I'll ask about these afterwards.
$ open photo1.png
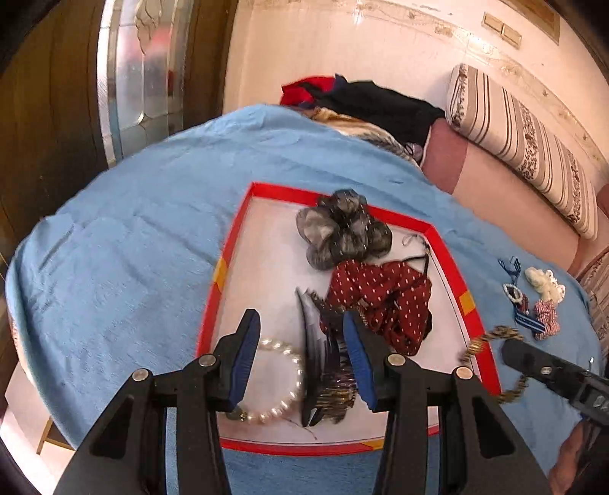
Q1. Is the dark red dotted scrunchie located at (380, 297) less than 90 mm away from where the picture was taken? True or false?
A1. False.

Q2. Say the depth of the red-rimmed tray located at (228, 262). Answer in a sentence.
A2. From where the picture was taken, the red-rimmed tray located at (228, 262) is about 198 mm away.

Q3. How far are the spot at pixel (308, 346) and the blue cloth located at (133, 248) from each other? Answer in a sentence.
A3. From the spot at pixel (308, 346) to the blue cloth located at (133, 248) it is 198 mm.

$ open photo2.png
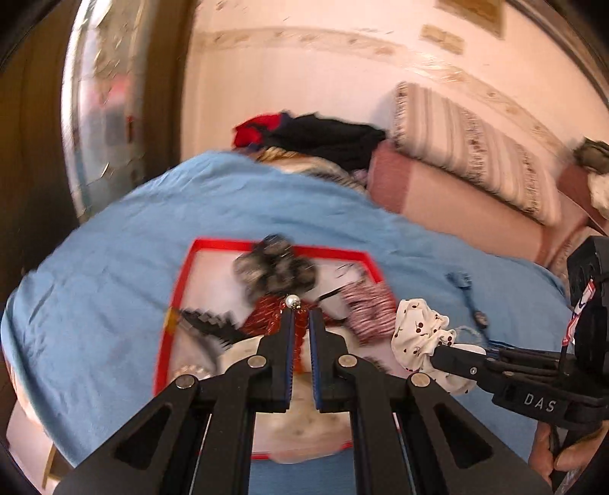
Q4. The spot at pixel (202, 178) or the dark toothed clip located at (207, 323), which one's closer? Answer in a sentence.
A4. Of the dark toothed clip located at (207, 323) and the spot at pixel (202, 178), the shallower in depth is the dark toothed clip located at (207, 323).

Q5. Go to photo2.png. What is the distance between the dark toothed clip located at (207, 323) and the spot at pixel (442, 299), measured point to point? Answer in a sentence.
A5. The actual distance between the dark toothed clip located at (207, 323) and the spot at pixel (442, 299) is close to 360 mm.

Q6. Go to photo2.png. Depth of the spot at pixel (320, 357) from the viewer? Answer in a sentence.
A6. The camera depth at the spot at pixel (320, 357) is 80 mm.

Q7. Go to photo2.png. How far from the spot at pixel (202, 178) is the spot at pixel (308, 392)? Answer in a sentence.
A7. The straight-line distance between the spot at pixel (308, 392) and the spot at pixel (202, 178) is 532 mm.

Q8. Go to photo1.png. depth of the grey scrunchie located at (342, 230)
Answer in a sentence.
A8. The grey scrunchie located at (342, 230) is at a depth of 218 mm.

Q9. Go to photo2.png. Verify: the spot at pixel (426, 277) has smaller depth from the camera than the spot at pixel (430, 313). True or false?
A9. False.

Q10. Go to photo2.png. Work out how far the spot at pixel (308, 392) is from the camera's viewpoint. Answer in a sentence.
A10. The spot at pixel (308, 392) has a depth from the camera of 152 mm.

